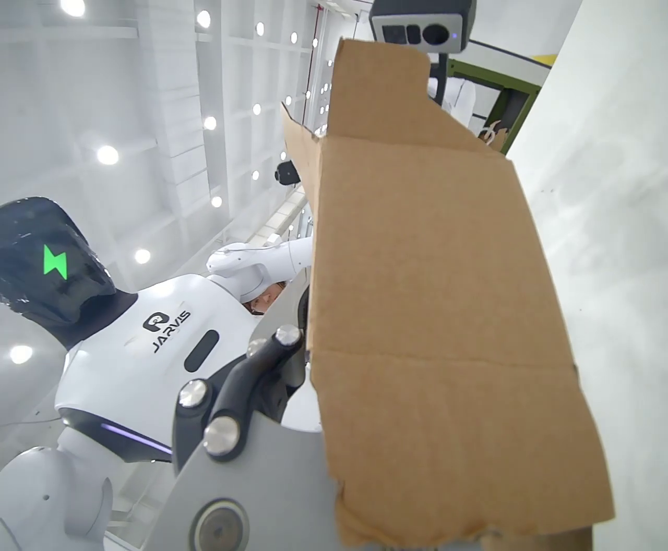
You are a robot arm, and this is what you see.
Looking through the camera, the point at (282,97) is about 6.09 metres away.
The distance of the carton at (433,324) from the point at (307,50) is about 8.14 metres.
The point at (307,50) appears at a camera distance of 6.15 metres.
In camera coordinates, the point at (99,105) has a depth of 3.27 metres.
The image puts the point at (264,35) at a depth of 4.87 metres.
From the point at (264,35) to the point at (282,97) it is 1.35 metres.
